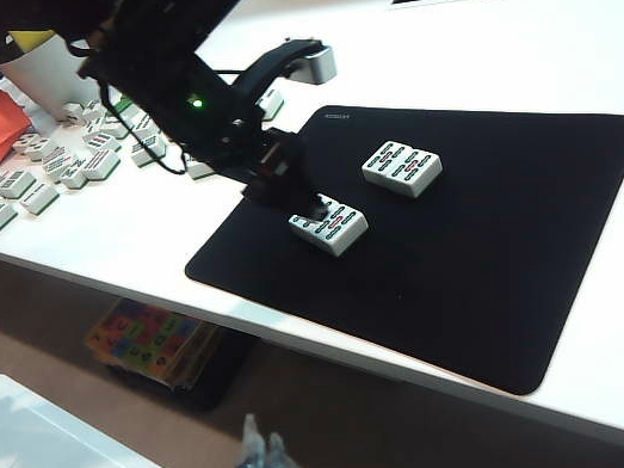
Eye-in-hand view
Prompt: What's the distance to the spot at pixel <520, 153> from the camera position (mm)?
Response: 502 mm

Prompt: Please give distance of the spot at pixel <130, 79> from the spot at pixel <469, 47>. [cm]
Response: 45.2 cm

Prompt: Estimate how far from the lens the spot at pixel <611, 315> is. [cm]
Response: 36.6 cm

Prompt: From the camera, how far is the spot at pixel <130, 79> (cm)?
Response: 36.4 cm

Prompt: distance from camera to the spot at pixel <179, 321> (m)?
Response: 1.312 m

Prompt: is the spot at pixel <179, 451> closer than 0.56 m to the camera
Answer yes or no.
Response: no

